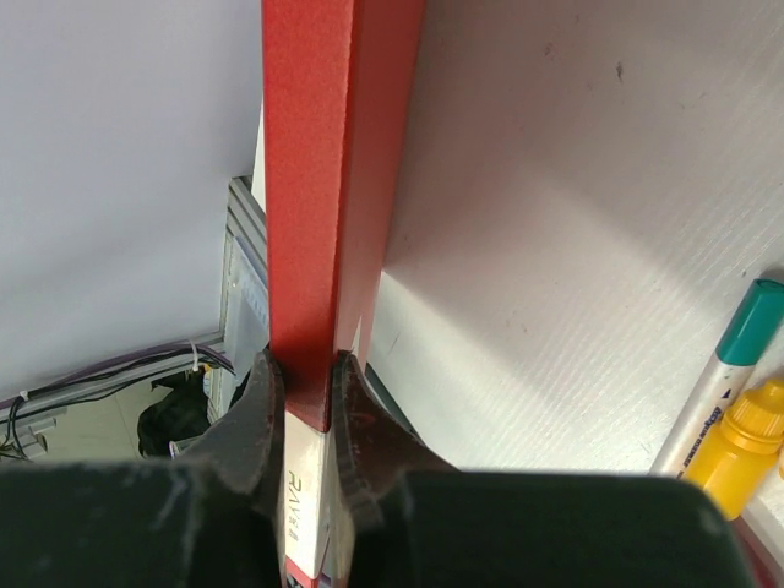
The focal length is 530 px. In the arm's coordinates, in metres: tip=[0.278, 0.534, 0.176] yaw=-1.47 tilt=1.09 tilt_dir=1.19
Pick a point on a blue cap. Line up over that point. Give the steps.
Blue cap: pixel (769, 297)
Going straight down, the gripper lands at: (634, 257)
Offset right in the image ≈ 0.050 m
Offset up in the image ≈ 0.004 m
Image right, in the arm's axes = (cos(yaw), sin(yaw)) = (cos(-1.47), sin(-1.47)) = (0.101, -0.995)
Image up, in the arm's axes = (-sin(yaw), cos(yaw)) = (0.995, 0.101)
Move = offset right * image right + offset up * image up = 0.050 * (0.101, -0.995) + 0.004 * (0.995, 0.101) = (0.009, -0.049) m
Target = tip + move = (0.278, 0.534) + (0.009, -0.049) = (0.287, 0.485) m
Length of the move = sqrt(0.009^2 + (-0.049)^2) = 0.050 m
Lined up already (within 0.02 m)? 0.050 >= 0.02, so no
